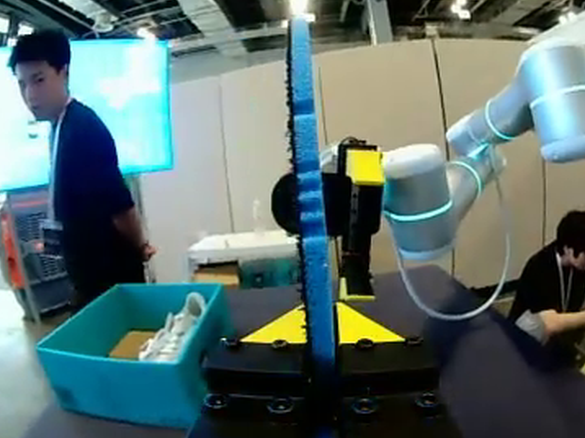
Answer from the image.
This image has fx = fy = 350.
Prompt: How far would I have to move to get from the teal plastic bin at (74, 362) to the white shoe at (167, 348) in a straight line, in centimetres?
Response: About 18.7 cm.

